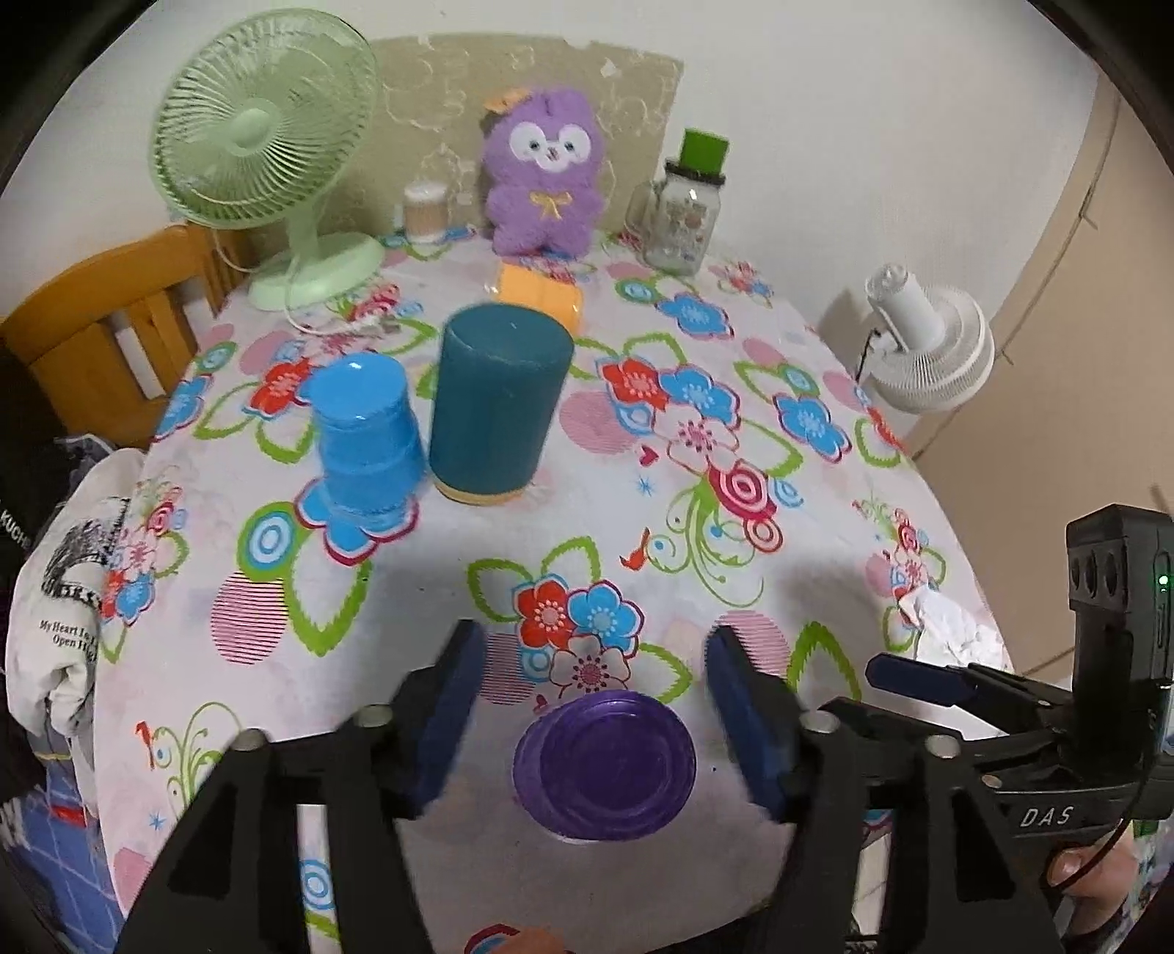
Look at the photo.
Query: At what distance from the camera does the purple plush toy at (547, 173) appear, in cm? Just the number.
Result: 39.0
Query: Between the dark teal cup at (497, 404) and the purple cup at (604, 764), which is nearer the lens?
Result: purple cup
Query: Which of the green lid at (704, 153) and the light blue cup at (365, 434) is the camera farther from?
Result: green lid
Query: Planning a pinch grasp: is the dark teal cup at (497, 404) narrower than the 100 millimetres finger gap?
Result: Yes
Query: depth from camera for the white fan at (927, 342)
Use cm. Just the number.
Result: 59.1
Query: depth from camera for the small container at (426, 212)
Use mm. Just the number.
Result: 431
